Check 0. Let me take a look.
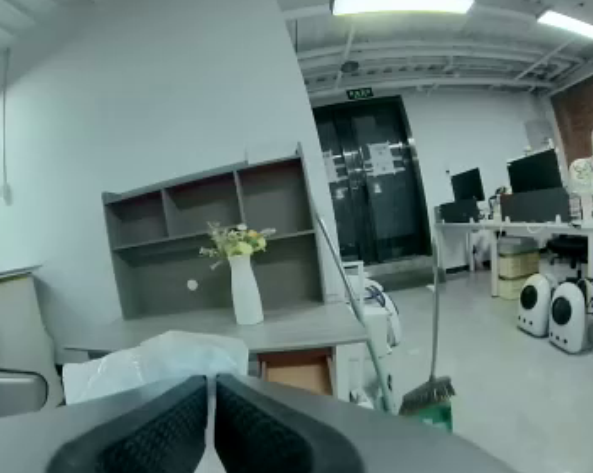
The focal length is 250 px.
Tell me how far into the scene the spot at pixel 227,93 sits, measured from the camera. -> 105.0 centimeters
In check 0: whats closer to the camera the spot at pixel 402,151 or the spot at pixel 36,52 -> The spot at pixel 36,52
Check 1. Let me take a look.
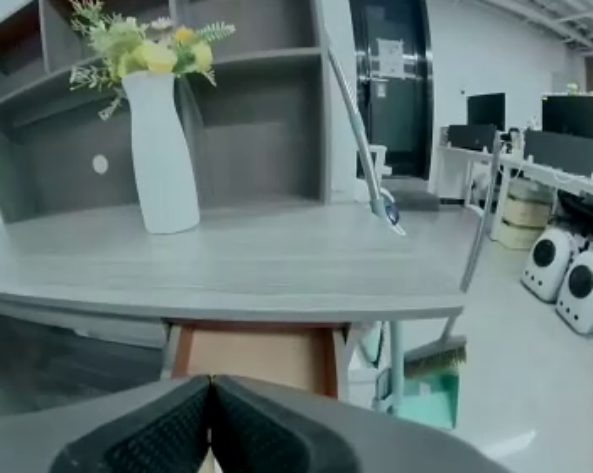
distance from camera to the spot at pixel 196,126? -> 49.1 centimeters
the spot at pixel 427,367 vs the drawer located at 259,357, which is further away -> The spot at pixel 427,367
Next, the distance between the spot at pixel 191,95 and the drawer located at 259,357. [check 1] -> 47.3 centimeters
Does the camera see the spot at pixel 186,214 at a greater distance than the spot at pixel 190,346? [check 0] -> Yes
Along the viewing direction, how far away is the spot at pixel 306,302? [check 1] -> 21.3 centimeters
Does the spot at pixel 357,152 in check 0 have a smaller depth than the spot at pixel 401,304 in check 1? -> No
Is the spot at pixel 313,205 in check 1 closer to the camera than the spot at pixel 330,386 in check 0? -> Yes
